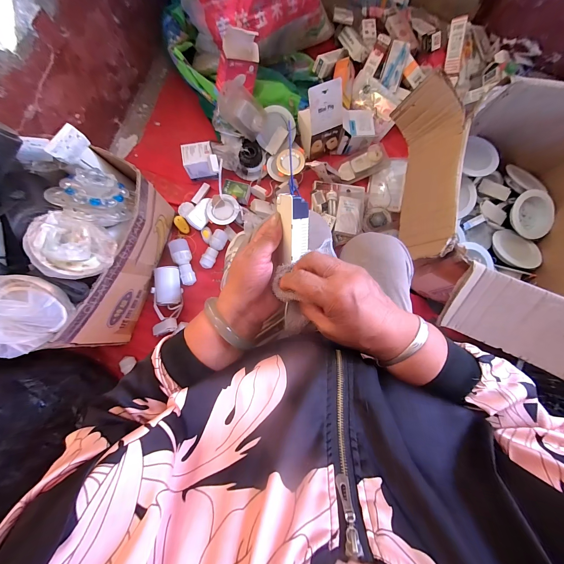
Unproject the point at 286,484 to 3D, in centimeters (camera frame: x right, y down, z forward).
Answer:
(0.3, 13.2, 16.9)

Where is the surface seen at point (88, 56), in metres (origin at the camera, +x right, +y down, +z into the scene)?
(-0.523, -0.609, 0.703)

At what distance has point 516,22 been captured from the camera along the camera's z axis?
96.9 cm

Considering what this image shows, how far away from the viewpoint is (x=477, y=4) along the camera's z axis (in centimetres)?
100.4

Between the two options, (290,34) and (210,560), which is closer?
(210,560)

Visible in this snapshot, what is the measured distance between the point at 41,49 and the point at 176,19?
48.1 cm

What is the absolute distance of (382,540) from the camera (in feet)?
0.471

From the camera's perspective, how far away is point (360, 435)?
0.662 ft

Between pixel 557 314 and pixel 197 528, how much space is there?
27.63 inches

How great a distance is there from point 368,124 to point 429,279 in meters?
0.541

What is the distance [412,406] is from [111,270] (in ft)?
2.033

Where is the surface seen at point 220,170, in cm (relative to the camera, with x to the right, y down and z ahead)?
(-18.7, -33.7, 78.9)

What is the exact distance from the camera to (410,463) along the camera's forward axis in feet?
0.590

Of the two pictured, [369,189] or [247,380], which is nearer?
[247,380]

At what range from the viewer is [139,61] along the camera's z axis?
870 mm

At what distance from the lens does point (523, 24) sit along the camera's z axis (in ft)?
3.154

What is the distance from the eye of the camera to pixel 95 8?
2.243 ft

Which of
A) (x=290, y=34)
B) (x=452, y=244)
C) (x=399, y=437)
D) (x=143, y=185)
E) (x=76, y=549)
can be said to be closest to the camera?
(x=76, y=549)

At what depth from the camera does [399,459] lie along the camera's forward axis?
0.597 feet

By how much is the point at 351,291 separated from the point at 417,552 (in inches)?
6.46

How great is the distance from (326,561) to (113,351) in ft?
2.888

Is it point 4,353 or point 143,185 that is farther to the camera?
point 143,185

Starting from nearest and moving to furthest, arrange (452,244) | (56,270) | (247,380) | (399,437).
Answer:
1. (399,437)
2. (247,380)
3. (56,270)
4. (452,244)
